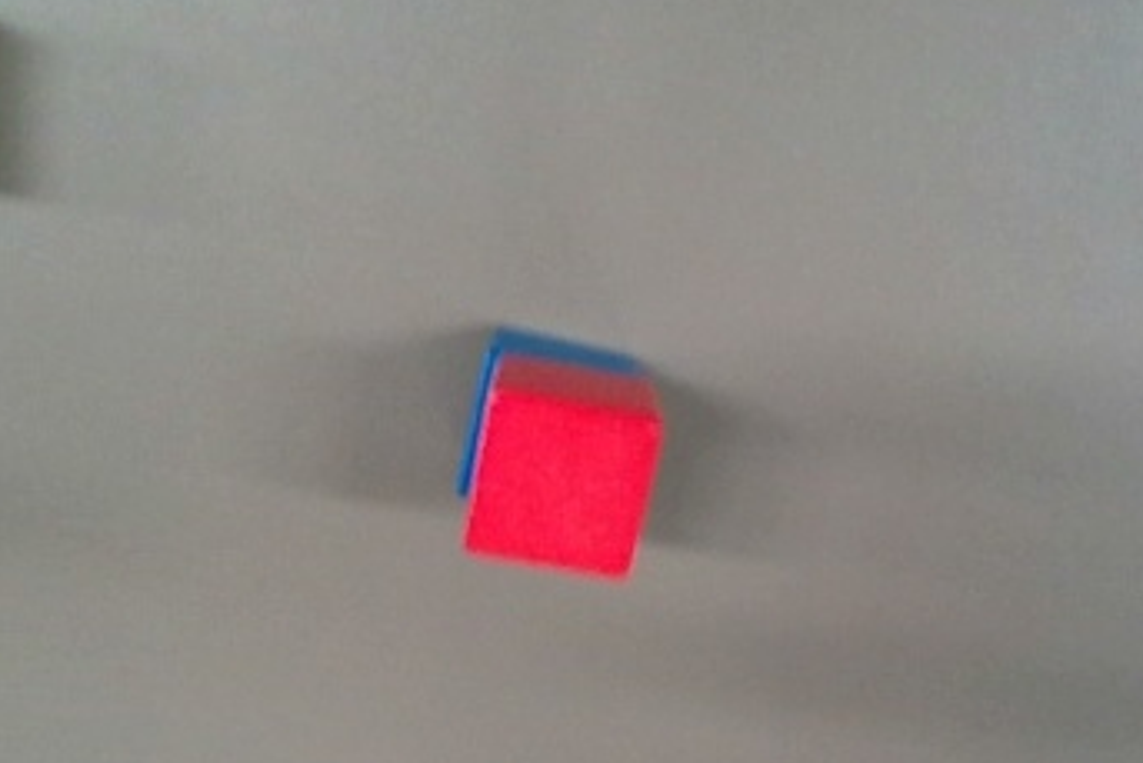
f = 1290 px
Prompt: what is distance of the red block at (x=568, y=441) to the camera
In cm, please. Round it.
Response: 36 centimeters

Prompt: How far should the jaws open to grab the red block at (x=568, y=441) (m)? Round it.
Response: 0.05 meters

